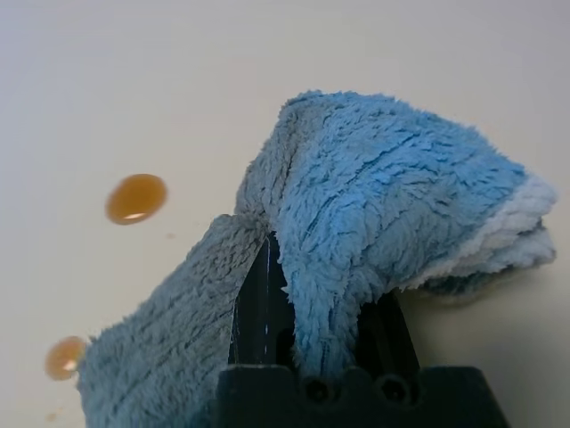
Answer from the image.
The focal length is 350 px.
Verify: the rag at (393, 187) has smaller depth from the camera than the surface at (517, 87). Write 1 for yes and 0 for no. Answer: 1
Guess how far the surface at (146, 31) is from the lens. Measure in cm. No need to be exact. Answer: 22
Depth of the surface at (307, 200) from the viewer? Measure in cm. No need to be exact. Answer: 8
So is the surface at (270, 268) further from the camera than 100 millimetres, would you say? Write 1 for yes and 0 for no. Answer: 0
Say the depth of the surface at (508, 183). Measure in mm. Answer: 75
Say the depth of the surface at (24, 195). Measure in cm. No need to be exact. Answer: 17
